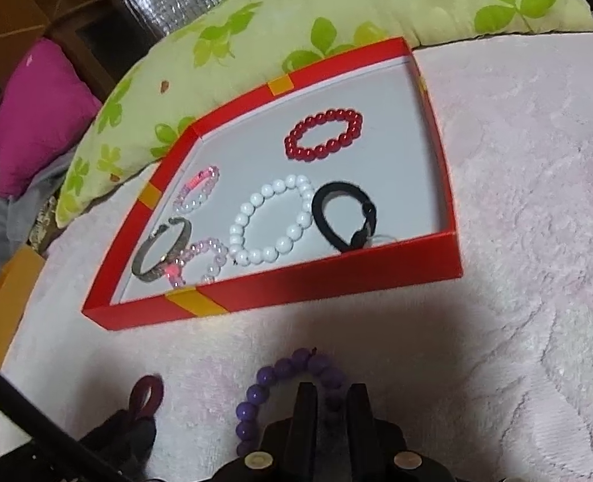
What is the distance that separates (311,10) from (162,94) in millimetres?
225

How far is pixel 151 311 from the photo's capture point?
20.8 cm

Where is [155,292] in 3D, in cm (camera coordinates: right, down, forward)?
(-10.5, 3.5, 24.4)

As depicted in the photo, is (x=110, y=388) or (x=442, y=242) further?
(x=110, y=388)

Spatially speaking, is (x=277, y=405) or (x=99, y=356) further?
(x=99, y=356)

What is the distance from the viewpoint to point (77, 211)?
55.9 cm

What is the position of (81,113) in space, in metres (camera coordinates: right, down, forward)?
(-0.533, -0.337, 0.715)

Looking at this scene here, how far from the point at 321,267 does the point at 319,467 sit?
82mm

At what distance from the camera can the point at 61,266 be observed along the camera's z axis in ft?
1.475

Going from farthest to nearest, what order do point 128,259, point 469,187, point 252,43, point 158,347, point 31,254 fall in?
point 31,254, point 252,43, point 128,259, point 158,347, point 469,187

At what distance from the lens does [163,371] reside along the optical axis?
0.630ft

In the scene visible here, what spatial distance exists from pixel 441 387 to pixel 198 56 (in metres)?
0.461

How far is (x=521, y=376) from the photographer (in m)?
0.101

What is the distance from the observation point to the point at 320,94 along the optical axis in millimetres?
328

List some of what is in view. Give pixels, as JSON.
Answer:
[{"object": "purple bracelet", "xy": [284, 370]}]

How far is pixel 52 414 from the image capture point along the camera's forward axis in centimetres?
23.4

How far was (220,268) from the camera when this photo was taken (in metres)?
0.219

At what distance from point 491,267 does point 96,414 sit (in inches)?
10.52
